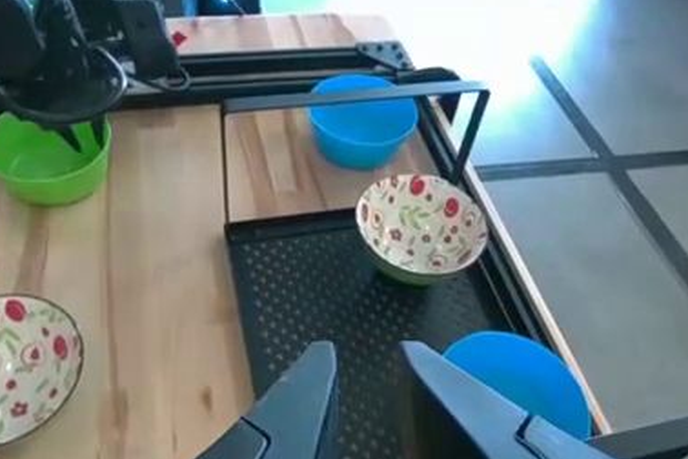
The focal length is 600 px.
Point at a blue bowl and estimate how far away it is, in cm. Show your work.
Position in the image: (510, 361)
Opposite edges: (469, 335), (588, 415)
Apparent size = sqrt((588 - 469)**2 + (415 - 335)**2) = 143 px
Real size ~ 10.3 cm
Depth = focal length * real size / apparent size = 600 * 10.3 / 143 = 43.2 cm
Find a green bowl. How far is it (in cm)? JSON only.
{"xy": [48, 173], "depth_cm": 59.7}
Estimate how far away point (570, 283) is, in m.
1.67
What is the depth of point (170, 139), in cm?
65.1
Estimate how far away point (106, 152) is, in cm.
57.2
